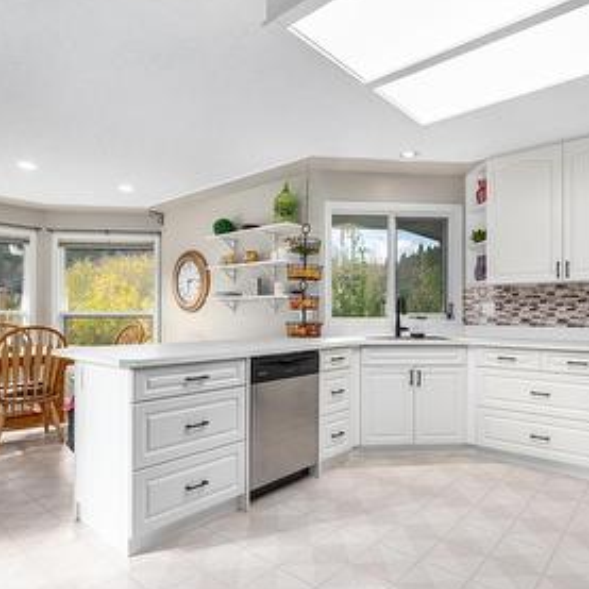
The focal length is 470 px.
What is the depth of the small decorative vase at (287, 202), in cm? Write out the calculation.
Endpoints: (287, 182), (286, 221)
Physical span ≈ 32.0 cm
Apparent span = √((287 − 286)² + (221 − 182)²) = 39 px
Depth = focal length × physical span / apparent span = 470 × 32.0 / 39 = 385.6 cm
